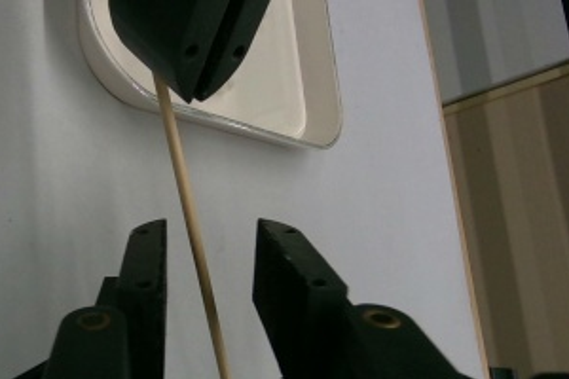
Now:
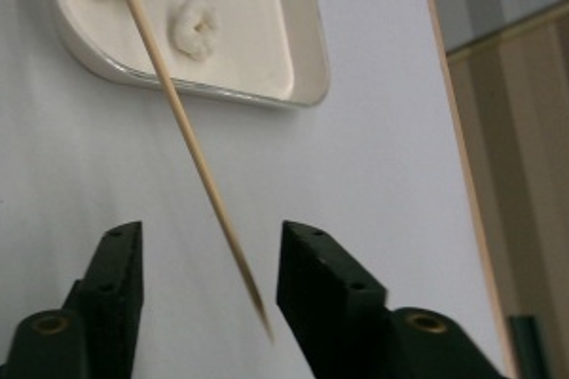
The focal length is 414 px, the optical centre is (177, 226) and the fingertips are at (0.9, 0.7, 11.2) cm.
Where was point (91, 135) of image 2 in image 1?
[108, 157]
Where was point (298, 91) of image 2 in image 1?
[310, 133]
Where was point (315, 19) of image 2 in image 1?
[331, 67]
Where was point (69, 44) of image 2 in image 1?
[94, 65]
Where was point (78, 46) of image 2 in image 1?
[105, 68]
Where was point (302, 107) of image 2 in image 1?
[313, 147]
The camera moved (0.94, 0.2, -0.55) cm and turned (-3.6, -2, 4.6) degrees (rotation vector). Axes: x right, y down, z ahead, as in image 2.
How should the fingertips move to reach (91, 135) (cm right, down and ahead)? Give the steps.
In image 1: (108, 157)
Lens distortion: small
Without the rotation = (108, 157) rotated by (3.6, 2, -4.6) degrees = (116, 136)
Disparity in x = 116 - 91 = 25 px
Pixels from centre = 116 - 177 = -61 px
Depth = (focal length * move right - pixels from centre * move ahead) / disparity = (414 * 0.94 - (-61) * (-0.55)) / 25 = (389.16 - 33.55) / 25 = 355.61 / 25 = 14.2 cm
Right of the camera = (x - centre x) * depth / focal length = (91 - 177) * 14.2 / 414 = -2.9 cm
Down from the camera = (y - centre y) * depth / focal length = (135 - 226) * 14.2 / 414 = -3.1 cm
From the fingertips = (right, down, depth) - fingertips = (-2.9, -3.1, 14.2) - (0.9, 0.7, 11.2) = (-3.8, -3.8, 3.0) cm
Between the fingers? no
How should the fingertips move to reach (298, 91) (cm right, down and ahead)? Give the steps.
In image 1: (310, 133)
Lens distortion: small
Without the rotation = (310, 133) rotated by (3.6, 2, -4.6) degrees = (319, 93)
Disparity in x = 319 - 298 = 21 px
Pixels from centre = 319 - 177 = 142 px
Depth = (focal length * move right - pixels from centre * move ahead) / disparity = (414 * 0.94 - 142 * (-0.55)) / 21 = (389.16 - (-78.1)) / 21 = 467.26 / 21 = 22.3 cm
Right of the camera = (x - centre x) * depth / focal length = (298 - 177) * 22.3 / 414 = 6.5 cm
Down from the camera = (y - centre y) * depth / focal length = (91 - 226) * 22.3 / 414 = -7.3 cm
From the fingertips = (right, down, depth) - fingertips = (6.5, -7.3, 22.3) - (0.9, 0.7, 11.2) = (5.6, -8.0, 11.1) cm
Between the fingers? no
